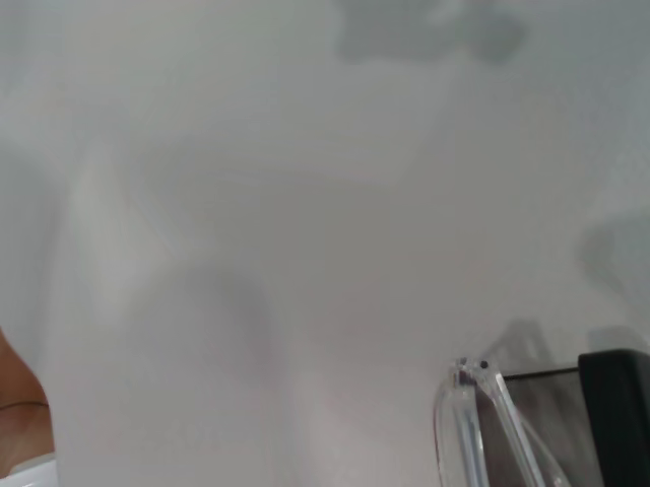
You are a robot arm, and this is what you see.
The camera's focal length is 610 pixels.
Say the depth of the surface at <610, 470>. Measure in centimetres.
19.6 cm or so.
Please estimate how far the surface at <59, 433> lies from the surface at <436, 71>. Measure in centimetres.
Looks like 26.1 cm.
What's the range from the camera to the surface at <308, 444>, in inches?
That's 11.0 in.
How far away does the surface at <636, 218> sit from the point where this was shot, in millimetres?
Depth: 288 mm.
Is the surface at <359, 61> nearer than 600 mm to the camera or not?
yes
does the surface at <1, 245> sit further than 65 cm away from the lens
no
